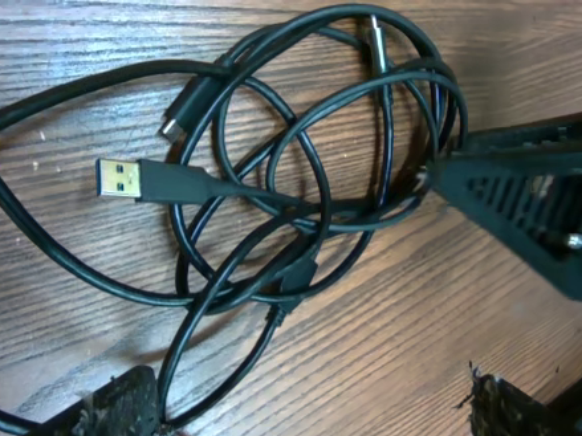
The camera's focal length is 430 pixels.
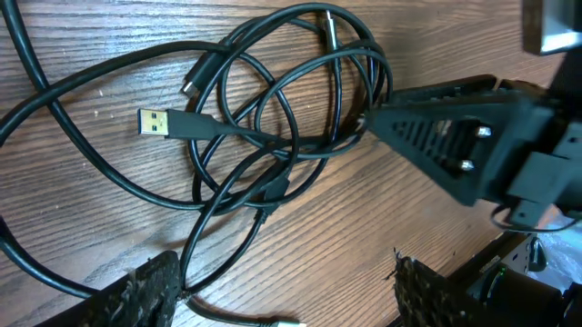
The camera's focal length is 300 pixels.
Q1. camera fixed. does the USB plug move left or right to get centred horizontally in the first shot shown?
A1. Right.

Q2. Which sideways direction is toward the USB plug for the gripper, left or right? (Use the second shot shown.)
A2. Left.

